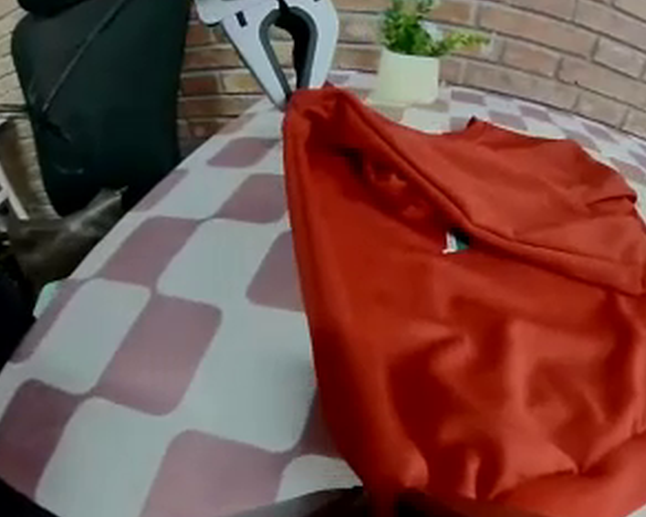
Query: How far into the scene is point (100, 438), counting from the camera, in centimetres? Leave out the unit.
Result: 15.4
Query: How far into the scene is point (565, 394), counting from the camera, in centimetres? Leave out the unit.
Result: 13.5
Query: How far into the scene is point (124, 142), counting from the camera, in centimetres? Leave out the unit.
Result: 72.5
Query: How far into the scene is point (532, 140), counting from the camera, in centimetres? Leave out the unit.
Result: 38.0
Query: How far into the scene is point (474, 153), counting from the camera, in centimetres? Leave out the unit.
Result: 31.1
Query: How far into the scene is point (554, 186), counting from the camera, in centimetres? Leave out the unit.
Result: 28.0
